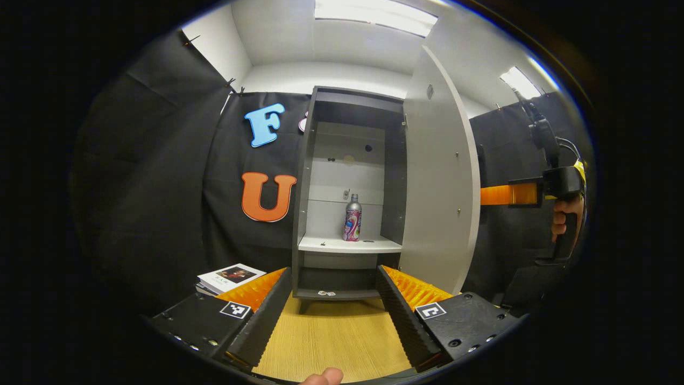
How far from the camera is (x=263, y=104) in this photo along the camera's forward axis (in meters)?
0.955

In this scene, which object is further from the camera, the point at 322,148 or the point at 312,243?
the point at 322,148

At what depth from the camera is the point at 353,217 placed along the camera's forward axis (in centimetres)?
61.6

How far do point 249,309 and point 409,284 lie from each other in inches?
4.37

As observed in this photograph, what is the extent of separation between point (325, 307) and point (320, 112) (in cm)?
90.0

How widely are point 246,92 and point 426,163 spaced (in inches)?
53.31

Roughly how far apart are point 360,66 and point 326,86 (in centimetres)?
113.7

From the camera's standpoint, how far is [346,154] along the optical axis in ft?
2.570

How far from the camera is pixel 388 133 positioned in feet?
2.469

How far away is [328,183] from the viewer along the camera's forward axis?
0.752 meters

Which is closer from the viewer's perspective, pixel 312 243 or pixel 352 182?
pixel 312 243

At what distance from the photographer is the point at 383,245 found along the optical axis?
0.527 meters

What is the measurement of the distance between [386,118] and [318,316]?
0.924m

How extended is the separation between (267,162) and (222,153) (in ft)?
0.965

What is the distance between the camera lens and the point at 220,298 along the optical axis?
6.7 cm

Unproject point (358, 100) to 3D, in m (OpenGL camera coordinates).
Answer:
(0.065, 0.396, -0.570)

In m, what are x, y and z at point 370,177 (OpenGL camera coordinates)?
(0.132, 0.079, -0.784)

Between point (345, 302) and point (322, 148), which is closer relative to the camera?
point (345, 302)

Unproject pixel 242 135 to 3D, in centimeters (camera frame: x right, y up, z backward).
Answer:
(-61.6, 40.0, -88.7)

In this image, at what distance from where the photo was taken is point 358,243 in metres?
0.560

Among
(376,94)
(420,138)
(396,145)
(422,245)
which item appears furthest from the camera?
(396,145)

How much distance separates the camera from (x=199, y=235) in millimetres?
658

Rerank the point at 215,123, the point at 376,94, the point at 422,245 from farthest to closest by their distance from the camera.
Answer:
the point at 215,123, the point at 376,94, the point at 422,245
